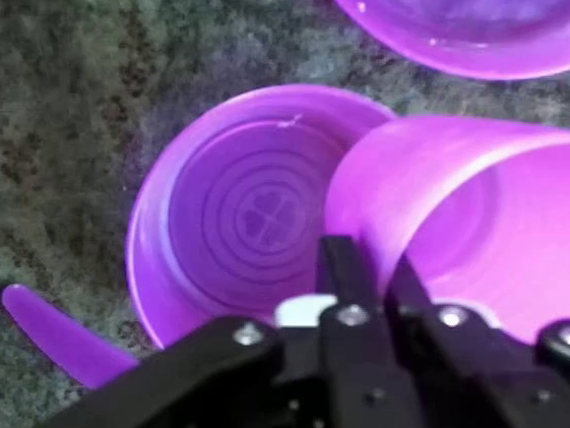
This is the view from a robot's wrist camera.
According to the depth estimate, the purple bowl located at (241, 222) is 12.0 in from the camera.
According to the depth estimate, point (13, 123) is 10.9 in from the camera.
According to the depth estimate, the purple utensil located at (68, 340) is 12.0 in from the camera.
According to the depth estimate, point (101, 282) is 11.9 in from the camera.
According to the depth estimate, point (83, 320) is 12.0 in from the camera.
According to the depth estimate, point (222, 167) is 11.7 in from the camera.
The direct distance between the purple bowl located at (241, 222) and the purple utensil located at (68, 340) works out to 3.4 in.
